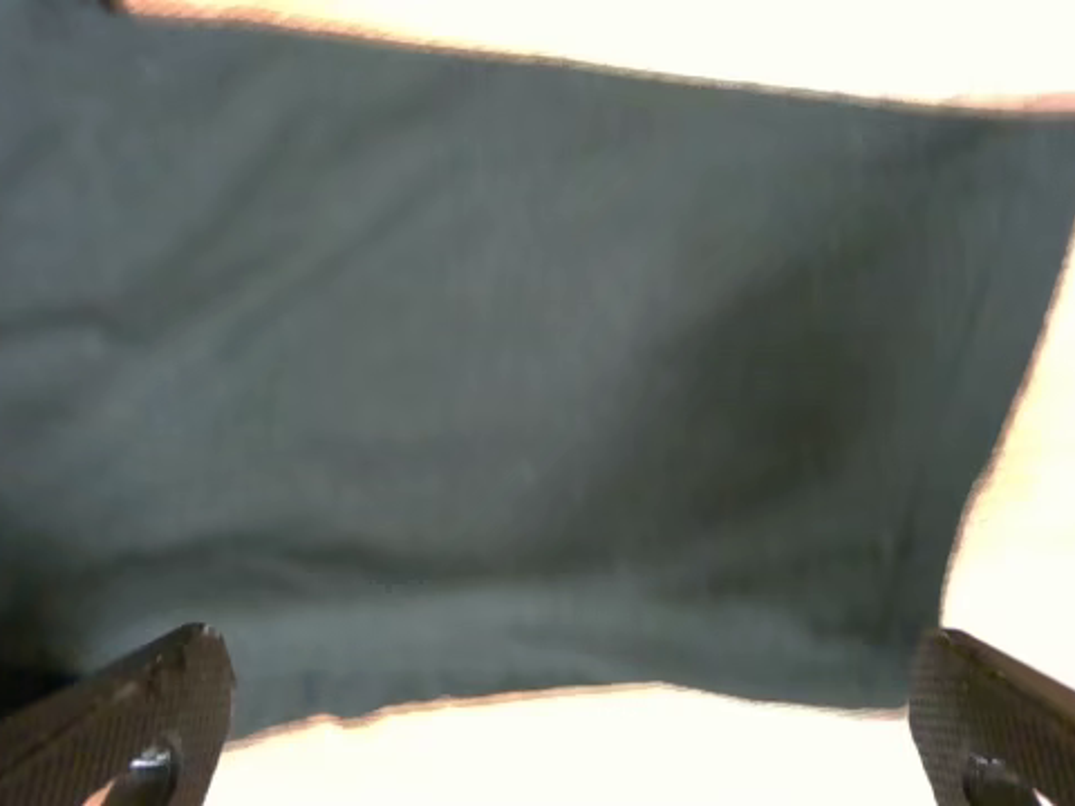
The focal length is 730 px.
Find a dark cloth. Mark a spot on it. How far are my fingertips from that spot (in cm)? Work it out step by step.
Where the fingertips would meet: pixel (567, 667), depth ≈ 9.5 cm
Dark cloth: pixel (464, 370), depth ≈ 30.5 cm
Ahead = object depth - fingertip depth = 30.5 - 9.5 = 21.0 cm
Right of the fingertips ≈ -4.4 cm
Down from the fingertips ≈ -4.7 cm
Distance = √(ahead² + right² + down²) = √(21.0² + (-4.4)² + (-4.7)²) = 22.0 cm
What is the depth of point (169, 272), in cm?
33.3
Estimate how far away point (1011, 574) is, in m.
0.266
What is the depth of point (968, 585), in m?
0.271
